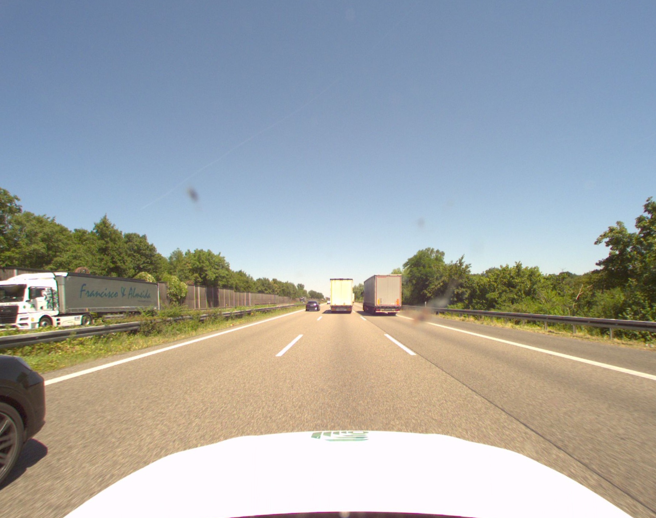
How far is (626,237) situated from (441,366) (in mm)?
18181

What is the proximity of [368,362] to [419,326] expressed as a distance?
11.9m

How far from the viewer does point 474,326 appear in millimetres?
19129

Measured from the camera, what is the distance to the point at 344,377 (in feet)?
22.1

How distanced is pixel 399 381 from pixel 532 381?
2.36 meters

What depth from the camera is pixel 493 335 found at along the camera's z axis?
46.0 feet

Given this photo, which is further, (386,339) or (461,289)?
(461,289)

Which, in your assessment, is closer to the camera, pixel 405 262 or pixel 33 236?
pixel 33 236

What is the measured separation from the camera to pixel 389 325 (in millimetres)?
20448

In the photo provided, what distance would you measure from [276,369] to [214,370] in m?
1.39

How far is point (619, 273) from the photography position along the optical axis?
19205 millimetres

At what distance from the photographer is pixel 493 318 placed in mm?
22128

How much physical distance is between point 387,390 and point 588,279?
22.6 meters

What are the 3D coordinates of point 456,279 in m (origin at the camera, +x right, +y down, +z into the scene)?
(13.83, 2.25, 37.60)

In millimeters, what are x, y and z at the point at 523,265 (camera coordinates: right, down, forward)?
(16581, 636, 29651)

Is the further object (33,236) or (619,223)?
(33,236)

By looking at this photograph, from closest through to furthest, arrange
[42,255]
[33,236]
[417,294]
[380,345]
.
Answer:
1. [380,345]
2. [42,255]
3. [33,236]
4. [417,294]

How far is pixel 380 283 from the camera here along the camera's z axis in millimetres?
32593

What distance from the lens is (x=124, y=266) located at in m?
47.8

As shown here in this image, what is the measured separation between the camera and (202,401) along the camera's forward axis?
17.1 ft

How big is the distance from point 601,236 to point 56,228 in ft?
170

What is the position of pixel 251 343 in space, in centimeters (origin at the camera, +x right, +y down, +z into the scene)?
(-281, 306, 1271)

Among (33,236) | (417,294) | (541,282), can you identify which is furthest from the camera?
(417,294)
